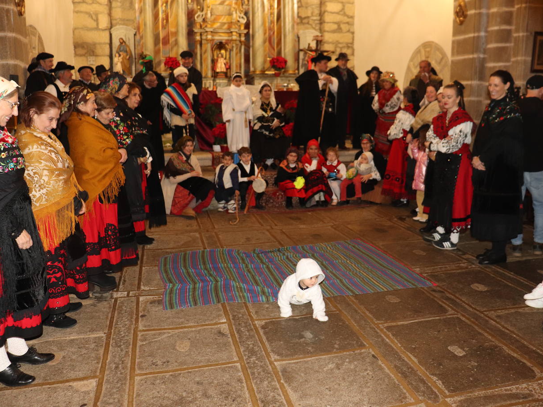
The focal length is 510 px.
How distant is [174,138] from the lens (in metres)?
8.78

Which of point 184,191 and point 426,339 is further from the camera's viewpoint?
point 184,191

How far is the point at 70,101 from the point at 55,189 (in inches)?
36.6

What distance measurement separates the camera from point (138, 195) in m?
4.81

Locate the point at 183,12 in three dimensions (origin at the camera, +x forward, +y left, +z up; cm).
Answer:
(1211, 207, 451)

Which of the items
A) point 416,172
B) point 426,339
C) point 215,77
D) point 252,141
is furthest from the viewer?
point 215,77

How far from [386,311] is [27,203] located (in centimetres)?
255

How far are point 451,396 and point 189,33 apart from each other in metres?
11.5

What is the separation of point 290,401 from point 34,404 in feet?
4.41

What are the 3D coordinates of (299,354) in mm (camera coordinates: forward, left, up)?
(3191, -175, -945)

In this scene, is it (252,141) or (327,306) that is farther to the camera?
(252,141)

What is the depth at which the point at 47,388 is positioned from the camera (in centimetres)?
286

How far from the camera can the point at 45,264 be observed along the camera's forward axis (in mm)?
3088

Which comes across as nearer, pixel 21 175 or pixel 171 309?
pixel 21 175

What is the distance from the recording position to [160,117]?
8146 millimetres

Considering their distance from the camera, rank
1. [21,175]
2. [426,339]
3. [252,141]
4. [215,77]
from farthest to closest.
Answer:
1. [215,77]
2. [252,141]
3. [426,339]
4. [21,175]

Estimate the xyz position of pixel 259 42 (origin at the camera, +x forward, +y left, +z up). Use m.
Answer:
(12.48, 0.29, 3.92)

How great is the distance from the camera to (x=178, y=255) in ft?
16.8

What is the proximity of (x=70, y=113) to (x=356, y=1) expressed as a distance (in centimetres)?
1055

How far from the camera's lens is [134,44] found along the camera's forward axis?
12.0 m

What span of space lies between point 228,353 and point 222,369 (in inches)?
7.4

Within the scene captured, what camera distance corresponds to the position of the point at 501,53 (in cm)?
763

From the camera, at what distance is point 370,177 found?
7.42 metres
